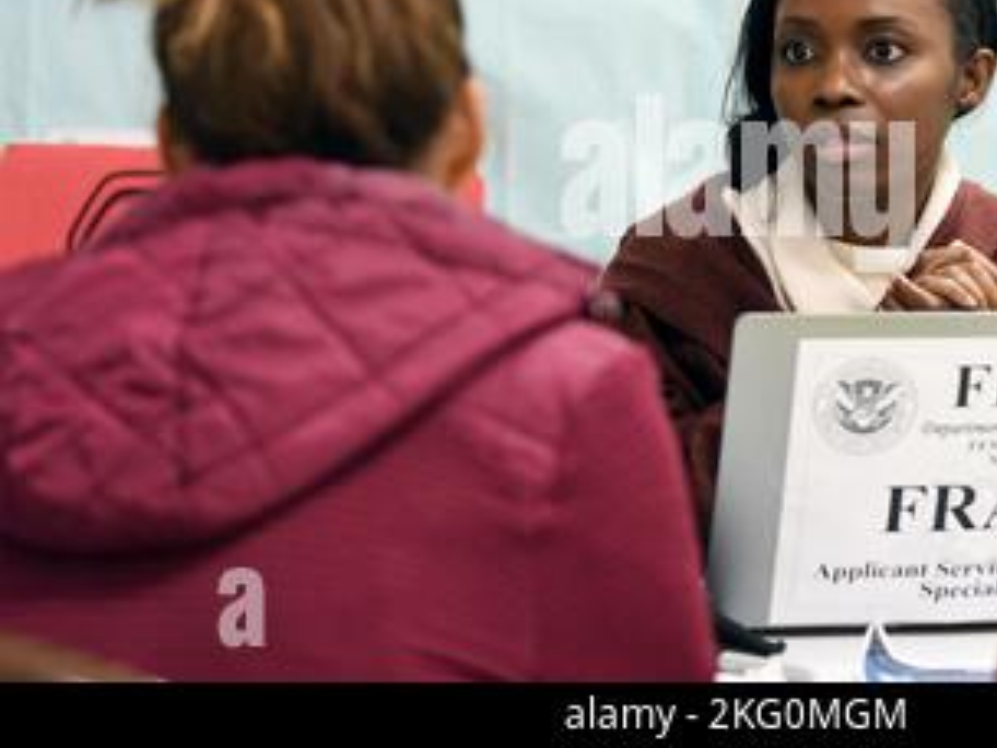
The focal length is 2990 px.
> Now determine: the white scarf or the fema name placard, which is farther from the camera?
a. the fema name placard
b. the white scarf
b
